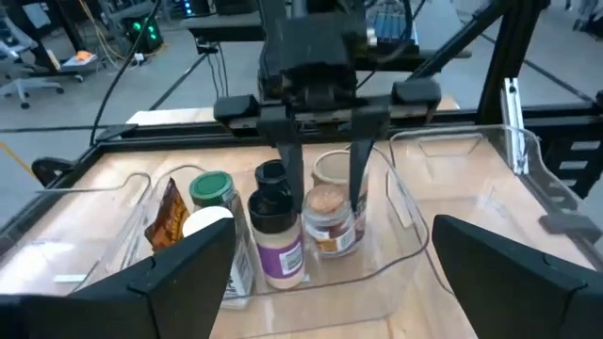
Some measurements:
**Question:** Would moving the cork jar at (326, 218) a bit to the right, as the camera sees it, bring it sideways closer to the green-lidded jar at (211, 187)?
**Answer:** no

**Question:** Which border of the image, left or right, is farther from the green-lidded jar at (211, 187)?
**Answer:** right

